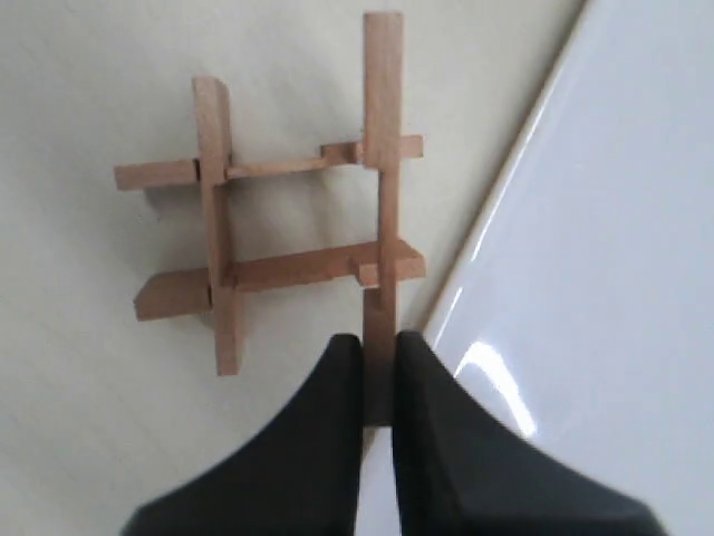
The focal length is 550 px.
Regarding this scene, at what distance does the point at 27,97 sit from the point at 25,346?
0.07 meters

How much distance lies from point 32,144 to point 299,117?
0.233 ft

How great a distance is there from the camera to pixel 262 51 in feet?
0.50

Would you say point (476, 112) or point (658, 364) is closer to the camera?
point (476, 112)

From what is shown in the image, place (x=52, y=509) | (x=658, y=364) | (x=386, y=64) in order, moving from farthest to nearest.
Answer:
(x=658, y=364) > (x=52, y=509) > (x=386, y=64)

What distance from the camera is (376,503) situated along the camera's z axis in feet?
0.61

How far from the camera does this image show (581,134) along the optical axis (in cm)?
17.1

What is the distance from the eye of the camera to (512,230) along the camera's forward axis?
17.4 cm

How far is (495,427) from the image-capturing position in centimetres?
7.8

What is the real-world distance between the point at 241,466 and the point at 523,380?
0.14 metres

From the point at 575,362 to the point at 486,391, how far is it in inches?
1.26

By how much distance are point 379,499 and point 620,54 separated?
0.528 feet

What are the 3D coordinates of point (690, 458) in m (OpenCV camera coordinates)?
(0.123, 0.078, 0.204)

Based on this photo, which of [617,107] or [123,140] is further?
[617,107]

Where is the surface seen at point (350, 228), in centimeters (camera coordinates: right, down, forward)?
(-0.2, -0.5, 16.7)

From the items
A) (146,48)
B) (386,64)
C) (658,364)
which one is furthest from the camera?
(658,364)

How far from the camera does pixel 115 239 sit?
0.511 ft

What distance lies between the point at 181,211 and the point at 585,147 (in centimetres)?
12.4

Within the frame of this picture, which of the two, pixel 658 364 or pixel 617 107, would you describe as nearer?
pixel 617 107

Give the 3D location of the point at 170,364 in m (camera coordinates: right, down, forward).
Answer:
(-0.056, 0.035, 0.166)

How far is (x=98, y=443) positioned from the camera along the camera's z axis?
0.547 feet

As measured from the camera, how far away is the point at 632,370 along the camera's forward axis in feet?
0.63

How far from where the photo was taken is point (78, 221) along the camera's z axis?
0.15 m
